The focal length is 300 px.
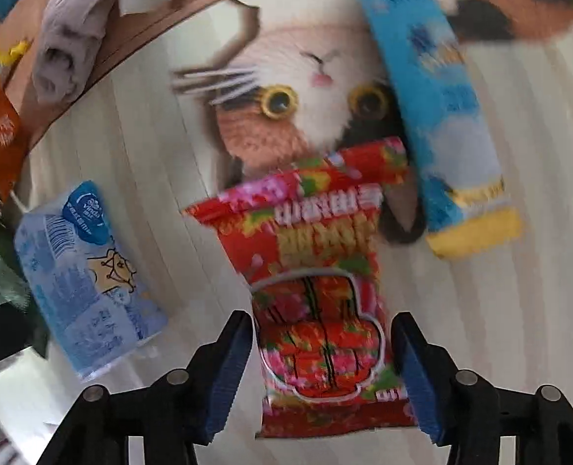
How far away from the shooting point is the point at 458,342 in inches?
7.35

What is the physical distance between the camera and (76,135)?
0.712ft

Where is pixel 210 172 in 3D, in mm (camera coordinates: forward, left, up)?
(200, 52, 41)

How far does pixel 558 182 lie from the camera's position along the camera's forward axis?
0.511ft

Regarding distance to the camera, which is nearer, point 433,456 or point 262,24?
point 262,24

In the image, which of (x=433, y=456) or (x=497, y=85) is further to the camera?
(x=433, y=456)

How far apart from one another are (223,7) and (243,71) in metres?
0.064

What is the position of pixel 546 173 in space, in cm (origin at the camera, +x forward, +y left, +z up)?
(15.7, -18.8, 4.6)

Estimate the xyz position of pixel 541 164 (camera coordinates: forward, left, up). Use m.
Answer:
(0.157, -0.183, 0.052)

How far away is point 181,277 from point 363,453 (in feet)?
0.733

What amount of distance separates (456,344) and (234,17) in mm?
293

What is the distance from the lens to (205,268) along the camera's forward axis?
8.32 inches

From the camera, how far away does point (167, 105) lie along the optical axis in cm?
19.9

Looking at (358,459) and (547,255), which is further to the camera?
(358,459)

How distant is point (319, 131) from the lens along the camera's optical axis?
0.182 meters

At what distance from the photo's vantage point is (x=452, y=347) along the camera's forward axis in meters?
0.188

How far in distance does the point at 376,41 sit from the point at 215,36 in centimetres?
11.4

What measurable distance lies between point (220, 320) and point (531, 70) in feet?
1.011

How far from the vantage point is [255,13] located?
0.578ft

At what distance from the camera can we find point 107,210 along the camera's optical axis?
0.220 m

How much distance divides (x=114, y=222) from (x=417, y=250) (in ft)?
0.759
